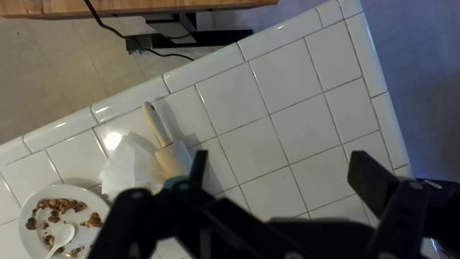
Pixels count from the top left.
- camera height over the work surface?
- The camera is at 20.5 inches.
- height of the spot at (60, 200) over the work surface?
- It's 0.8 inches up.
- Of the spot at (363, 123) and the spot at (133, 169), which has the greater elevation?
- The spot at (133, 169) is higher.
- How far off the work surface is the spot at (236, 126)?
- Its height is 0.0 inches.
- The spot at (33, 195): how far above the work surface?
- It's 0.8 inches up.
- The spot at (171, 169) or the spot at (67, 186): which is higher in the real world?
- It's the spot at (171, 169).
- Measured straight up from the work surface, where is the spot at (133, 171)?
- It's 2.6 inches up.
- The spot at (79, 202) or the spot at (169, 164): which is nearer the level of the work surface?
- The spot at (79, 202) is lower.
